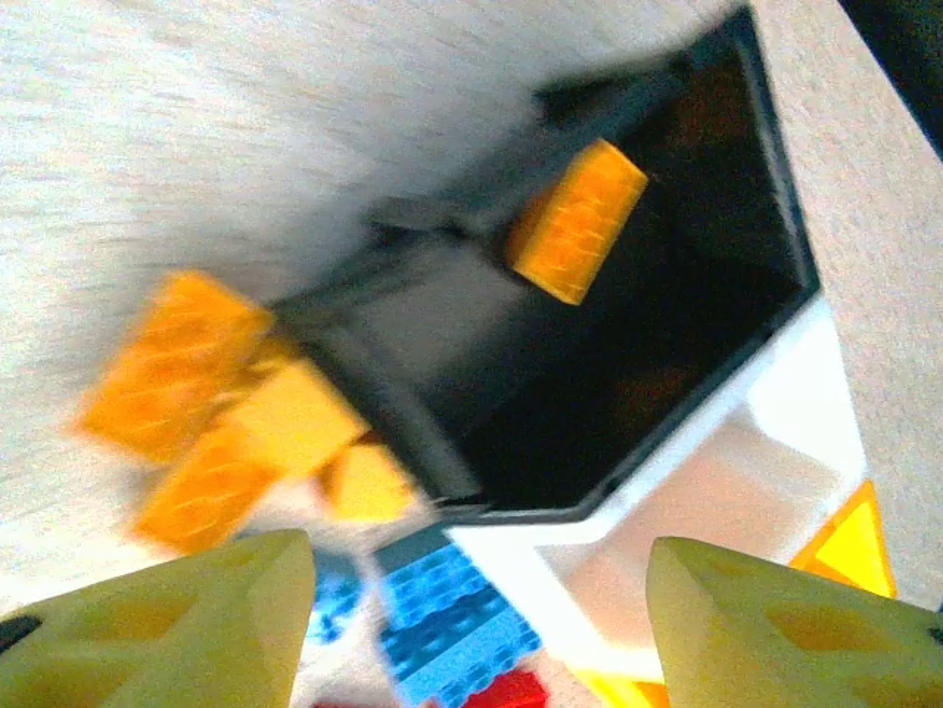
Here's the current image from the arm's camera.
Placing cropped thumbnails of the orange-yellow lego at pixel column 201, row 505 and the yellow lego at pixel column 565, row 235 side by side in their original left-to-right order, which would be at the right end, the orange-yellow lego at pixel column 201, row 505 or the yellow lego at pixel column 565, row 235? The yellow lego
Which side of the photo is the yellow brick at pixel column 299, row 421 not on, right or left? Right
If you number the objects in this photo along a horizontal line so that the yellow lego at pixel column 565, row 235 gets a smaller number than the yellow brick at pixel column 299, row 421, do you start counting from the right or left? Right
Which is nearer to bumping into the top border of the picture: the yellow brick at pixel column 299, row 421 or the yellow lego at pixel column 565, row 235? The yellow lego
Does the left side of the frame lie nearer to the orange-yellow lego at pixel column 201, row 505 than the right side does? Yes
